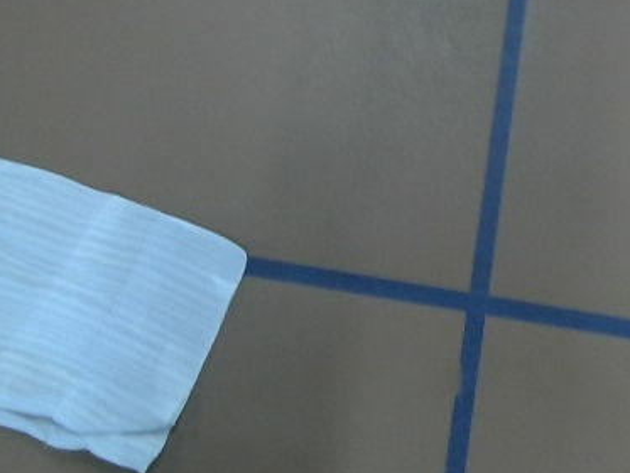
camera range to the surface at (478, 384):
38.4 centimeters
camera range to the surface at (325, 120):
41.1 centimeters
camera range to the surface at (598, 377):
38.0 centimeters
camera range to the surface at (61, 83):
42.4 centimeters
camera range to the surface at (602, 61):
40.6 centimeters
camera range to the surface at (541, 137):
40.2 centimeters
